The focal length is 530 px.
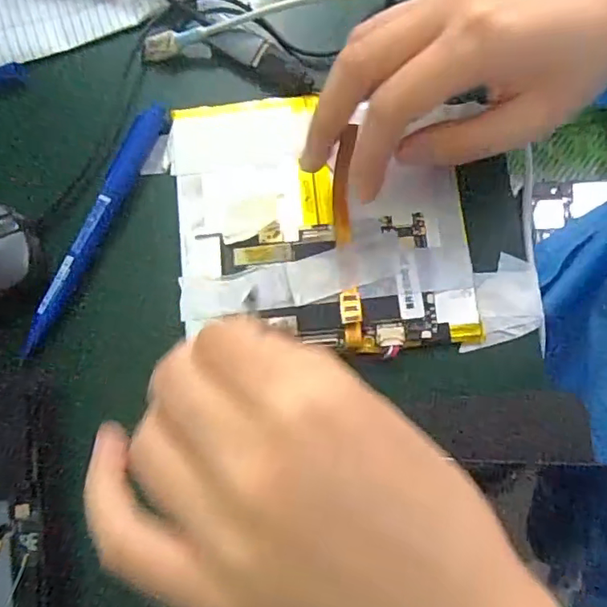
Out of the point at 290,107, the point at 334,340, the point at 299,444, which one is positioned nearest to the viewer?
the point at 299,444

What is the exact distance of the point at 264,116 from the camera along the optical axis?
0.256m

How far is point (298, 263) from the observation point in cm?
23.9

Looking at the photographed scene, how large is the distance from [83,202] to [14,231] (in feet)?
0.112

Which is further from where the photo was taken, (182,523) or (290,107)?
(290,107)

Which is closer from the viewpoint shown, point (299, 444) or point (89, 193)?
point (299, 444)

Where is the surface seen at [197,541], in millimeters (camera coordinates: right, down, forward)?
(-25, 57, 127)

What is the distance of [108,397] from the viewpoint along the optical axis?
23.7 centimetres

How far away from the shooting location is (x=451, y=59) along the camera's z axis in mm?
180

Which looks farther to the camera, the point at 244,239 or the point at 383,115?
the point at 244,239

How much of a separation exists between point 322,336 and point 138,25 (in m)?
0.186

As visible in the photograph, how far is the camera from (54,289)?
9.49 inches

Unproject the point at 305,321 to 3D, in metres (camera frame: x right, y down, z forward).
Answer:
(0.001, 0.008, 0.234)

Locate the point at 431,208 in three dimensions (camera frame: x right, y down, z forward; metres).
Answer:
(0.058, -0.043, 0.242)

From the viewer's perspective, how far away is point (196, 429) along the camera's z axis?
0.135 metres

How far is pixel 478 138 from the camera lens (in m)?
0.203

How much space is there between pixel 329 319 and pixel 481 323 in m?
0.066

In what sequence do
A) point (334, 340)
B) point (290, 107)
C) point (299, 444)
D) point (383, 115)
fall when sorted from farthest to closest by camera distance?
1. point (290, 107)
2. point (334, 340)
3. point (383, 115)
4. point (299, 444)

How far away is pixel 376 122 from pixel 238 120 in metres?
0.089

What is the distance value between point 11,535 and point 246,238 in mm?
157

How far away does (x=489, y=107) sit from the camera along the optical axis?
0.205 metres

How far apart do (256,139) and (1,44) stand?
14.3 cm

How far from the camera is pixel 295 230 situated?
0.245 m
